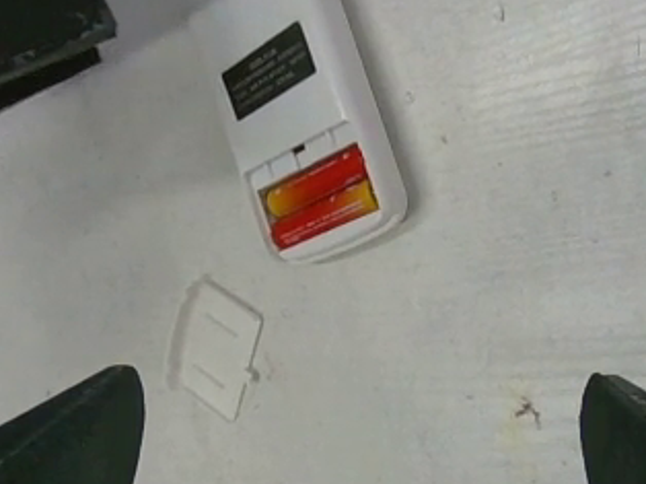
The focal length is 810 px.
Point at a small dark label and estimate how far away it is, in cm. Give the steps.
Position in the image: (280, 62)
Endpoints: (255, 51), (283, 94)
Span in pixels = √((283 − 255)² + (94 − 51)²) = 51 px
Physical span ≈ 1.7 cm
Depth = focal length × physical span / span in pixels = 810 × 1.7 / 51 = 27.0 cm
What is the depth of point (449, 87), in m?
0.239
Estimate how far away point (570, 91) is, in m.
0.219
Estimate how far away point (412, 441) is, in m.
0.269
